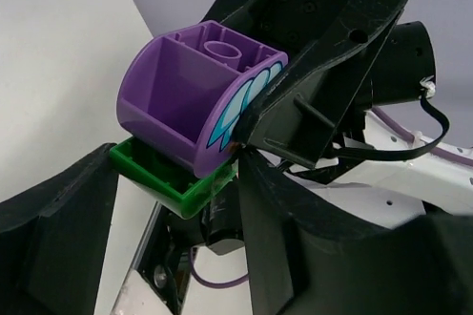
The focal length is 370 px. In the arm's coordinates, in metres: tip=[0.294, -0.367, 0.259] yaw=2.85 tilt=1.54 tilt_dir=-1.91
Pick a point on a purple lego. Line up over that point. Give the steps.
Purple lego: pixel (190, 84)
Spot straight below the gripper: (176, 152)
Error right in the picture: about -0.034 m (measured in the arm's xy plane; from this camera angle, the point appears right of the landing spot)
Error up in the picture: about 0.000 m
Picture right, in the arm's axes = (cos(yaw), sin(yaw)) = (cos(2.85), sin(2.85)) = (-0.958, 0.287)
Picture up, in the arm's axes = (-sin(yaw), cos(yaw)) = (-0.287, -0.958)
Move = error right * picture right + error up * picture up = -0.034 * (-0.958, 0.287) + 0.000 * (-0.287, -0.958) = (0.033, -0.010) m
Target = tip + move = (0.294, -0.367) + (0.033, -0.010) = (0.327, -0.377) m
Distance to move = sqrt(0.033^2 + (-0.010)^2) = 0.034 m
Lined up before the move (within 0.02 m)? 0.034 >= 0.02, so no
